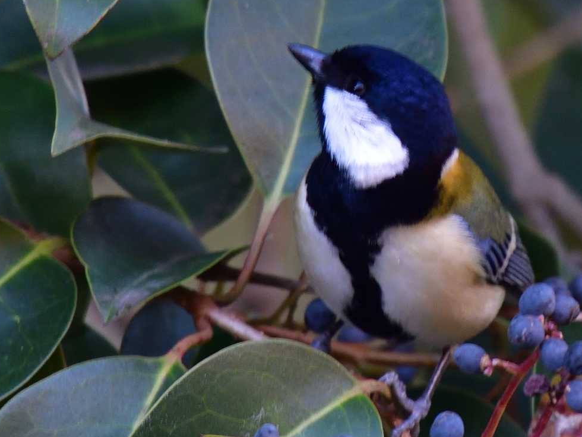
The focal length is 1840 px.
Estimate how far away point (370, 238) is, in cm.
40.7
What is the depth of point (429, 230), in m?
0.41
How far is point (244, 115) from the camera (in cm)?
40.2
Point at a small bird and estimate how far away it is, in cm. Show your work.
Location: (401, 208)
Opposite edges: (347, 47), (420, 420)
Apparent size = sqrt((420 - 347)^2 + (420 - 47)^2) = 380 px
Actual size: about 8.5 cm
Depth = focal length * actual size / apparent size = 1840 * 8.5 / 380 = 41.2 cm
